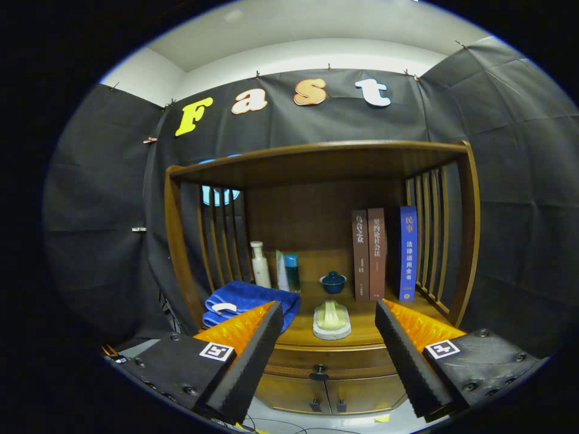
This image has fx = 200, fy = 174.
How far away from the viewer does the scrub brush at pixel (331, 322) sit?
31.2 centimeters
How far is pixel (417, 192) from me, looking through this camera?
43.3 centimeters
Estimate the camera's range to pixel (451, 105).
61.9 centimeters
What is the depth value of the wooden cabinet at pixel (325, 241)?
60.9 centimeters
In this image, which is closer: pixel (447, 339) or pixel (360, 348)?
Pixel (447, 339)
